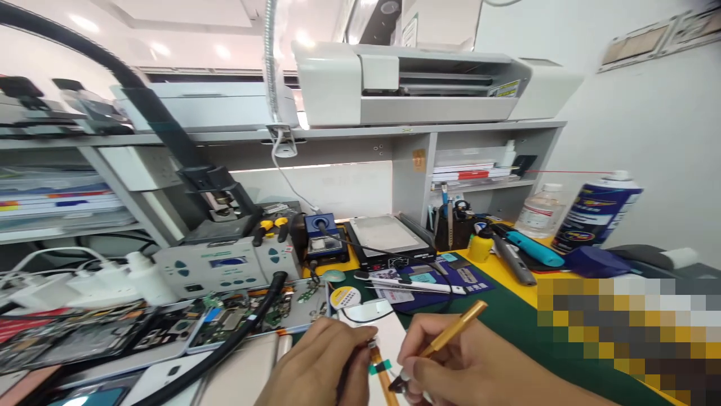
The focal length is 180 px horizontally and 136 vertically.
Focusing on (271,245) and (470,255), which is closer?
(271,245)

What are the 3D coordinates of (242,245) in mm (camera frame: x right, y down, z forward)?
(-178, 87, 280)

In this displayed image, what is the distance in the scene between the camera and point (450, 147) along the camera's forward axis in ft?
1.59

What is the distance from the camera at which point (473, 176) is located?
15.60 inches

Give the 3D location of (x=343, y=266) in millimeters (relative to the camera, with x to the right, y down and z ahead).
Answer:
(-30, 180, 384)

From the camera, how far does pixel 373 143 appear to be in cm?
50.3

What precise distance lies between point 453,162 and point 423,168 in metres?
0.08

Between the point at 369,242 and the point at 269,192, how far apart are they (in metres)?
0.34

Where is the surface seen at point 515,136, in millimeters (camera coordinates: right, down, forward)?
(423, -237, 482)

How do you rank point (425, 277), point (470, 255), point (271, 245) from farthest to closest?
point (470, 255), point (425, 277), point (271, 245)

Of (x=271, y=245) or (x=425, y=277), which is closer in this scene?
(x=271, y=245)

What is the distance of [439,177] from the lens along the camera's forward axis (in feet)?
1.27

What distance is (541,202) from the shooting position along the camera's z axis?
1.403 ft

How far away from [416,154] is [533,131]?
0.33 m

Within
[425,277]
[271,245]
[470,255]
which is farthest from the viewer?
[470,255]

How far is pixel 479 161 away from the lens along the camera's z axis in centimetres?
41.2

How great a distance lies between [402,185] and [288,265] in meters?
0.39

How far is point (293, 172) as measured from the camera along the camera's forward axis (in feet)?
1.57

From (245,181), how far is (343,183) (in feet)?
0.86

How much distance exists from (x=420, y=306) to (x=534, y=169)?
0.51m

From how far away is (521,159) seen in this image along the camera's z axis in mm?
470

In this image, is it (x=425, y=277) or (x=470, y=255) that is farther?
(x=470, y=255)

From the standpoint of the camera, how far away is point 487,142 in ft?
1.60
